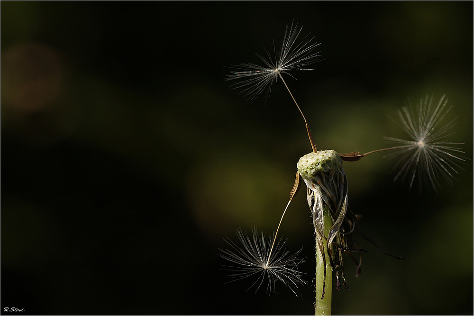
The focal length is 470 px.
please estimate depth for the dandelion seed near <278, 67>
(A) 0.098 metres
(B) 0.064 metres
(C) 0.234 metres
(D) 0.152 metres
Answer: B
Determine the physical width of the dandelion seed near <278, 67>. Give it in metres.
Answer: 0.012 metres
